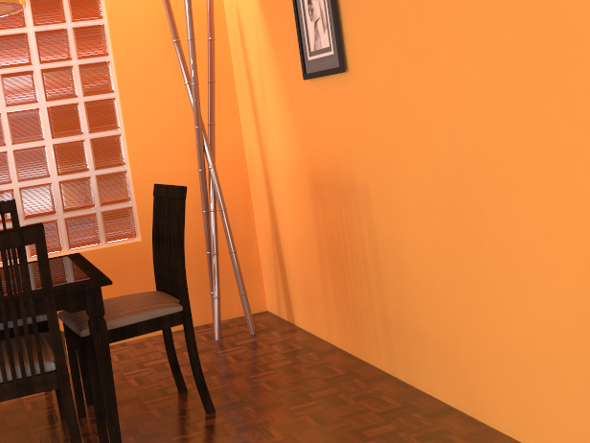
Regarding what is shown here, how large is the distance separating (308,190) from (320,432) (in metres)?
1.16

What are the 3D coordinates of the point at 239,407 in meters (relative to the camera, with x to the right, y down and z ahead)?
(-0.20, 0.65, 3.02)

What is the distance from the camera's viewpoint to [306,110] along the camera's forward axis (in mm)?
3428

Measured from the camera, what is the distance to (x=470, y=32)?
2314 millimetres

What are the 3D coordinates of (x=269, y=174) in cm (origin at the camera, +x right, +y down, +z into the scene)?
(-12, -22, 396)

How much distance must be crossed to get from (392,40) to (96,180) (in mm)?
1825

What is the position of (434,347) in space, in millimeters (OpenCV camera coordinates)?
(448, 406, 2829)

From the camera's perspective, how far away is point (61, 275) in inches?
108

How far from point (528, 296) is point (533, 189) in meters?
0.30

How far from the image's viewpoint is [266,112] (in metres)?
3.85

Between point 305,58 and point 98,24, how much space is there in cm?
118

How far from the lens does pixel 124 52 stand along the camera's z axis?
3.96 m

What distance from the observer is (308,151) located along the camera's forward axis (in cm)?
349

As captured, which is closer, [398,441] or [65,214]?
[398,441]

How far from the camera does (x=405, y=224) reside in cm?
285

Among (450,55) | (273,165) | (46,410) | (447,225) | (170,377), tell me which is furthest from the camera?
(273,165)

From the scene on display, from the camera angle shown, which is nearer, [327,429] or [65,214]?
[327,429]

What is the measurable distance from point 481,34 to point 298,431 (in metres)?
1.34

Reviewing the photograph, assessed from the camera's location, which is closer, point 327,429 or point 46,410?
point 327,429

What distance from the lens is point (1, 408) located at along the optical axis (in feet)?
10.9

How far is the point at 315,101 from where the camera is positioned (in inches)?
131

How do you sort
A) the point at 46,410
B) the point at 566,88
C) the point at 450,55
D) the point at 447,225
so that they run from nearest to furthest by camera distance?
the point at 566,88, the point at 450,55, the point at 447,225, the point at 46,410

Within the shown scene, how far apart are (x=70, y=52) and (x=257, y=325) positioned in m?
1.57
